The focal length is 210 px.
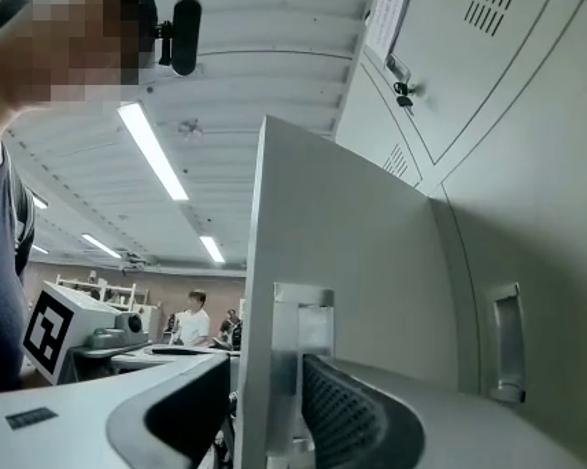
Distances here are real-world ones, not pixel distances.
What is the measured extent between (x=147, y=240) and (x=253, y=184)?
2759 millimetres

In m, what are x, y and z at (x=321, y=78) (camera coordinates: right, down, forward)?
(0.238, -1.188, 1.422)

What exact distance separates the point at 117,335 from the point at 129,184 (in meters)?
2.98

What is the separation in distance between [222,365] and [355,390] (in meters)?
0.06

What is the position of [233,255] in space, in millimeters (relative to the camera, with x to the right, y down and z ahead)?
(-1302, 458, 4399)

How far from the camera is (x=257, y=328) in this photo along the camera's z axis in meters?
0.10

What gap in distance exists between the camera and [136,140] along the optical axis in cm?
133.2

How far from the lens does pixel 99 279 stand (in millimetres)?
4030

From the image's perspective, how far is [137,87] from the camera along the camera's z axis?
4.069 feet

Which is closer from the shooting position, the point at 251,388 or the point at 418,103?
the point at 251,388

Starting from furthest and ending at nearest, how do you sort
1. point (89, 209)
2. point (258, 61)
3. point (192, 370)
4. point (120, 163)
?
point (89, 209) > point (120, 163) > point (258, 61) > point (192, 370)

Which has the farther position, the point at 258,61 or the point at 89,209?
the point at 89,209

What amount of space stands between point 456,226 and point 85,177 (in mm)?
3482

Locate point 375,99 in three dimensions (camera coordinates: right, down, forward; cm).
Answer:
(18.6, -30.2, 42.1)

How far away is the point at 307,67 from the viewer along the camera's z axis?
1.35 meters

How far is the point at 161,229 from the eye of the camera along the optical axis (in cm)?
325.4

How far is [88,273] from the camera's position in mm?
3815

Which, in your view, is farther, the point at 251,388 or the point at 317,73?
the point at 317,73

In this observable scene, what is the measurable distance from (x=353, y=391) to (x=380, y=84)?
1.726 ft

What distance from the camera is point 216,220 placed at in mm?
3179

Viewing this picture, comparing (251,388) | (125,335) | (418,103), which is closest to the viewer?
(251,388)

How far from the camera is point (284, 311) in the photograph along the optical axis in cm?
10.5

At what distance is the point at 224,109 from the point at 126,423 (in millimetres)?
1992
